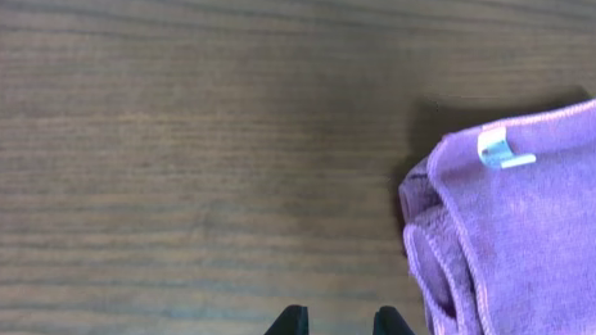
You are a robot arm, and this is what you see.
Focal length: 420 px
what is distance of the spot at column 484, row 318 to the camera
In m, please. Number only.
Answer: 0.188
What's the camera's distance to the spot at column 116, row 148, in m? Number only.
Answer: 0.256
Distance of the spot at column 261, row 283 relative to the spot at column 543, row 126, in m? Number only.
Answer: 0.189
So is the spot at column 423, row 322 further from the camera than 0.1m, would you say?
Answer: Yes
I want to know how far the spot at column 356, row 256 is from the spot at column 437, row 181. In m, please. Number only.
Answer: 0.066
